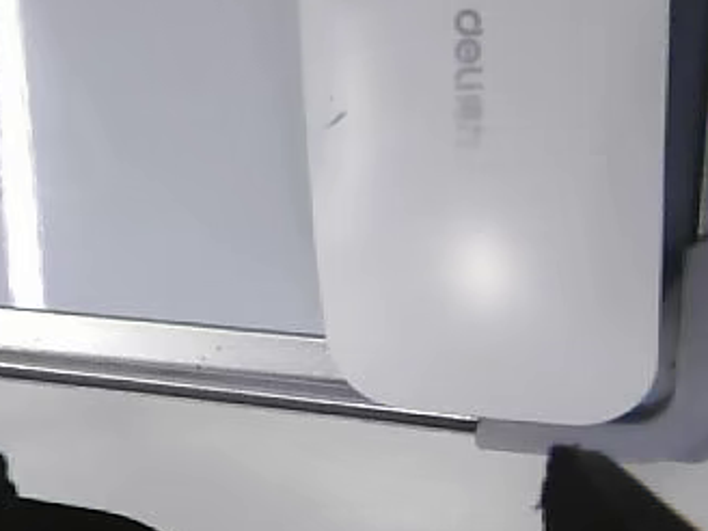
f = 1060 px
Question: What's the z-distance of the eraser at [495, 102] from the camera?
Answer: 18.4 centimeters

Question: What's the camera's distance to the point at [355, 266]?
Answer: 20.1 centimeters

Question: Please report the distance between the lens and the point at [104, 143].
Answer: 25.0 centimeters

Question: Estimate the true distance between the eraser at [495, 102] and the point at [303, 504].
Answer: 12.7 centimeters

